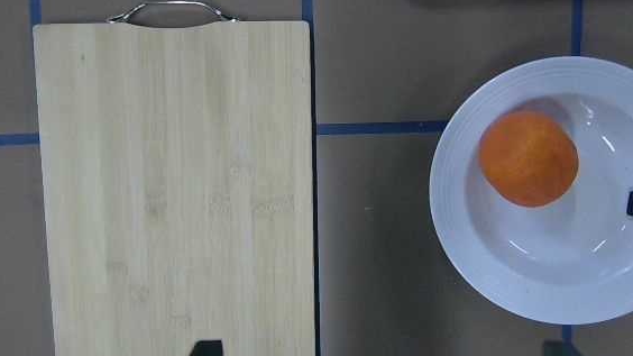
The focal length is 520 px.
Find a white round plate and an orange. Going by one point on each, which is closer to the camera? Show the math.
White round plate: at (571, 261), depth ~ 48.7 cm
Orange: at (526, 153), depth ~ 42.4 cm
Comparison: 42.4 < 48.7
Closer: orange
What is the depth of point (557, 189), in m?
0.43
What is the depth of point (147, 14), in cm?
46.3
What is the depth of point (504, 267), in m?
0.47
